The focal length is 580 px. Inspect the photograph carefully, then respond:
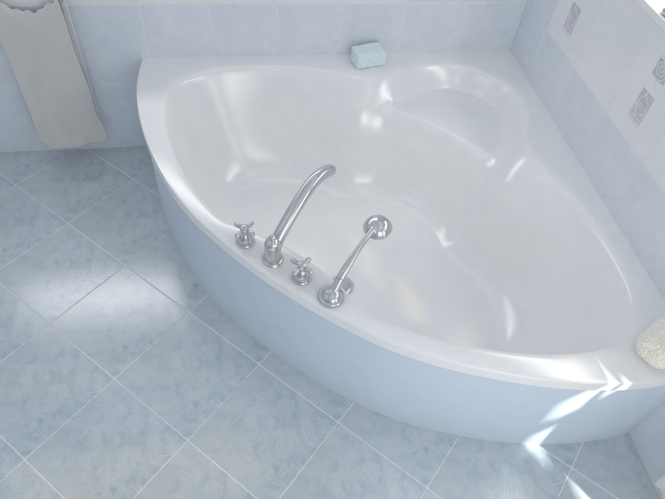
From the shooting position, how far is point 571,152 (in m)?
2.09

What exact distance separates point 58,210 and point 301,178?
100 centimetres

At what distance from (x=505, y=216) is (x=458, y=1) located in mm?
889

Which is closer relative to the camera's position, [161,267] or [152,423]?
[152,423]

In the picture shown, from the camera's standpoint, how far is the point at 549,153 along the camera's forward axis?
2.08 metres

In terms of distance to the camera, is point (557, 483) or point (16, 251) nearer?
point (557, 483)

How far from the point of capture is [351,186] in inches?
97.0

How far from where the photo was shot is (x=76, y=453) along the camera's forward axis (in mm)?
1725

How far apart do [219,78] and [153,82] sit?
255mm

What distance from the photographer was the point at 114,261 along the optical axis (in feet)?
7.17

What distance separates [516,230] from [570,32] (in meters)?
0.73

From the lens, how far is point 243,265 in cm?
170

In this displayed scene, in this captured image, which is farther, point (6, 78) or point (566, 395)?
point (6, 78)

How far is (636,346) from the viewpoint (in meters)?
1.55

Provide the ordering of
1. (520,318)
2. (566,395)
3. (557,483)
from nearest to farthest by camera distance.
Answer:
(566,395)
(557,483)
(520,318)

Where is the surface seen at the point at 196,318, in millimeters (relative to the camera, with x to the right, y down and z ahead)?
(-485, 247, 2054)

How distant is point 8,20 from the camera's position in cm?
201

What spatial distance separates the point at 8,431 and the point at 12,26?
1.38m

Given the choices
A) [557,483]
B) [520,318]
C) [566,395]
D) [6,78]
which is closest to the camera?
[566,395]

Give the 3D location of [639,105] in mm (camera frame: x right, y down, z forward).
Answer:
(925, -432, 1732)

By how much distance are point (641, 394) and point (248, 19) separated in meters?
1.85

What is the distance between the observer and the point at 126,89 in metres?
2.37

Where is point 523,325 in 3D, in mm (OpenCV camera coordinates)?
(677, 269, 2044)
